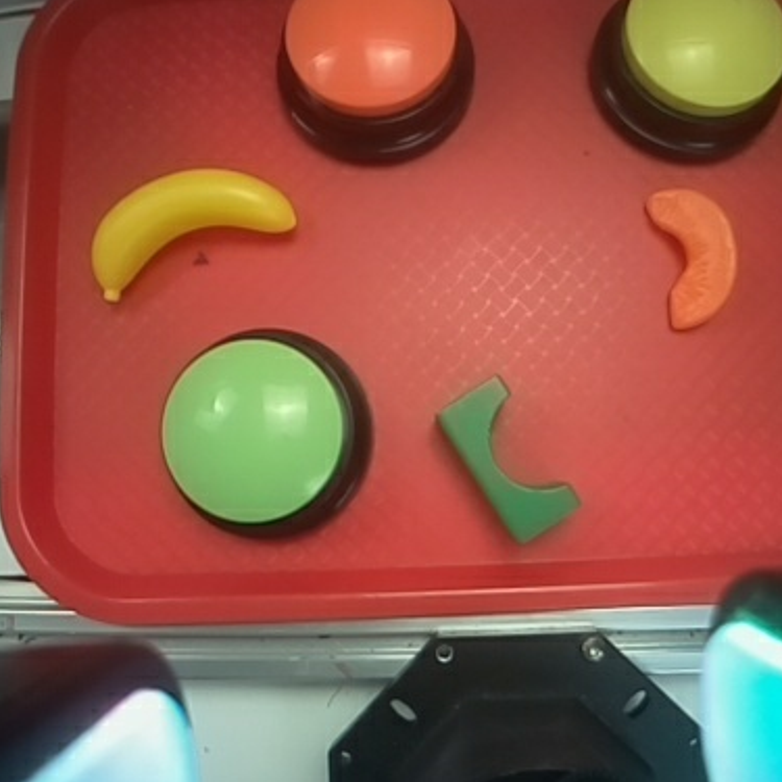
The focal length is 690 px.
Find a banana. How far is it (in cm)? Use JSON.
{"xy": [184, 220], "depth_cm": 27.7}
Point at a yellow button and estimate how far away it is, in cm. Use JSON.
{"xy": [703, 42], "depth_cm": 27.4}
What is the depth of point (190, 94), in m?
0.299
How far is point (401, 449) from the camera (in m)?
0.290
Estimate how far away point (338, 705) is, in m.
0.285
